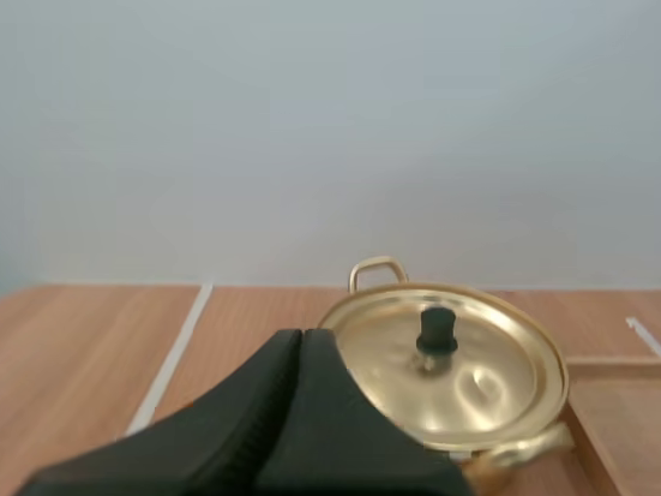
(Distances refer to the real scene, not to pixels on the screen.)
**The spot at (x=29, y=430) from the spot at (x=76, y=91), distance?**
It comes to 29.2 cm.

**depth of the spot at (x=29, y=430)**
35.1 cm.

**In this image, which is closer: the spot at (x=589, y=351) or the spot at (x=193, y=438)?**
That would be the spot at (x=193, y=438).

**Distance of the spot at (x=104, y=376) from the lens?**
That's 40.2 cm.

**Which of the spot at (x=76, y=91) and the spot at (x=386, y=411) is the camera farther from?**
The spot at (x=76, y=91), I'd say.

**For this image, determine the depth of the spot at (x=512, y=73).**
Looks like 41.7 cm.

